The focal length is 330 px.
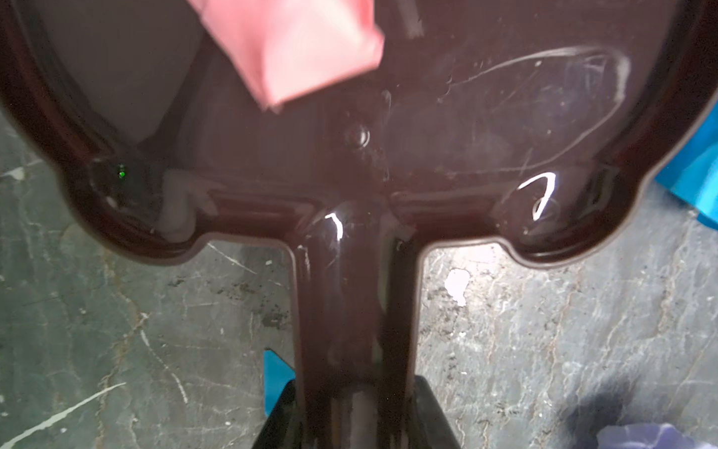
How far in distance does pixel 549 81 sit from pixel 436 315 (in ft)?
0.243

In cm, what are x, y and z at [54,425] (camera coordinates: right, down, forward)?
(-12.2, 7.5, 13.6)

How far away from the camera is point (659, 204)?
0.103 metres

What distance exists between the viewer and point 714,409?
129 mm

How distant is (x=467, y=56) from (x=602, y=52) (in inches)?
1.27

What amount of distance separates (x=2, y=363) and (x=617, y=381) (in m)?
0.228

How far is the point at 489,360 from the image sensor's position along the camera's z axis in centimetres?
12.2

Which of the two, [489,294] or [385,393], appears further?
[489,294]

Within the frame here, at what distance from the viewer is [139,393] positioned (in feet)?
0.425

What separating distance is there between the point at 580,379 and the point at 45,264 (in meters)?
0.191

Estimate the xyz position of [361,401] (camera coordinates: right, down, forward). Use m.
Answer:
(0.001, 0.039, 0.081)

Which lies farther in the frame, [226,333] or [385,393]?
[226,333]

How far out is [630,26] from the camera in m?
0.077

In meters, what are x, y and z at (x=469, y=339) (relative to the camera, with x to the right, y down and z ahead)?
(0.039, 0.038, 0.120)

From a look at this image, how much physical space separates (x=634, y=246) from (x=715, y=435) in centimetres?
9.0

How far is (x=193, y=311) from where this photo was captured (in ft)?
0.384

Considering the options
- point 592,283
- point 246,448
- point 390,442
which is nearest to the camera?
point 390,442

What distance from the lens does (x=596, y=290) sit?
0.369ft

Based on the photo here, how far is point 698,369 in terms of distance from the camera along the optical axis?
123 millimetres

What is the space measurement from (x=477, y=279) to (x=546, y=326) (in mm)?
31

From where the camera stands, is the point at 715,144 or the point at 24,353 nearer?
the point at 715,144

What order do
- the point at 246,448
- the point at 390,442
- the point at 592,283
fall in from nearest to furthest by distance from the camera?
the point at 390,442 < the point at 592,283 < the point at 246,448

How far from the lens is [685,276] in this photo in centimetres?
11.1
